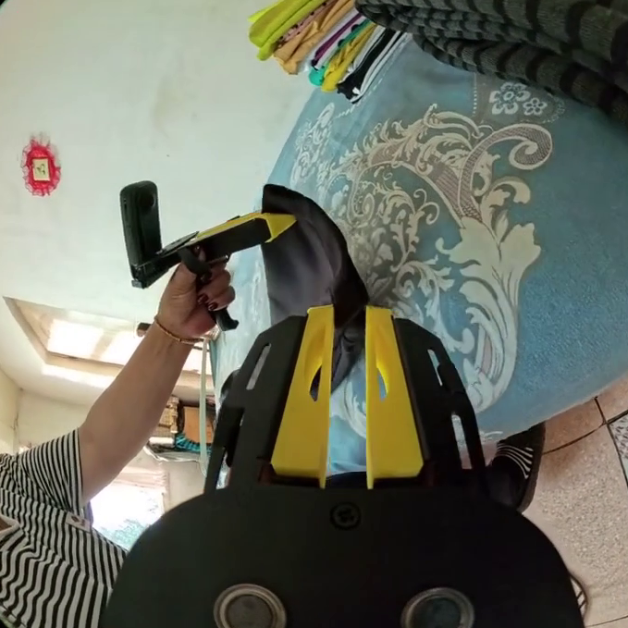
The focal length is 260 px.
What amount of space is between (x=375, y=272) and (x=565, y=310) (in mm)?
237

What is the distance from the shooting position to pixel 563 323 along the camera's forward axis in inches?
4.80

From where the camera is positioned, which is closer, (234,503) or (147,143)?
(234,503)

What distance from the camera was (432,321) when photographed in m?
0.233

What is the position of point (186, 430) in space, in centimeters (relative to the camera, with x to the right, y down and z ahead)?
(-171.0, 149.7, 301.8)

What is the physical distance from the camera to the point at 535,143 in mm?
136

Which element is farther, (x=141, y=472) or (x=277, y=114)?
(x=141, y=472)

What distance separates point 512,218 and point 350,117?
1.618 feet

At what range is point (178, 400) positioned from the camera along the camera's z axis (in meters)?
3.187

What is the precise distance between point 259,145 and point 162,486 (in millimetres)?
4289

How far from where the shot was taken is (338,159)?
50.1 centimetres

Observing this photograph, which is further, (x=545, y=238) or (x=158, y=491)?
(x=158, y=491)

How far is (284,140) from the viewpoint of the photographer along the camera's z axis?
3.456ft

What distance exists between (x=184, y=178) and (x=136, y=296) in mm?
1022

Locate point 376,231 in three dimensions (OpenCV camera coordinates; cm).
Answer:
(8.5, -11.5, 34.2)

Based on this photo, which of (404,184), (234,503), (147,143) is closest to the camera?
(234,503)

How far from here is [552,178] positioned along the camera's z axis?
0.125m

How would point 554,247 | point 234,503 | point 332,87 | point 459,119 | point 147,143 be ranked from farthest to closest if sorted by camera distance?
point 147,143 > point 332,87 > point 459,119 > point 554,247 > point 234,503

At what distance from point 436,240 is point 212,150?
1.216 metres

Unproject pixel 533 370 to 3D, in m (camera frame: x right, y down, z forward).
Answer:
(0.160, 0.042, 0.144)

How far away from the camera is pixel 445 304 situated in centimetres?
22.0

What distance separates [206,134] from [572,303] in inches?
53.16

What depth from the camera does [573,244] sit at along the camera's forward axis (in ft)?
0.371
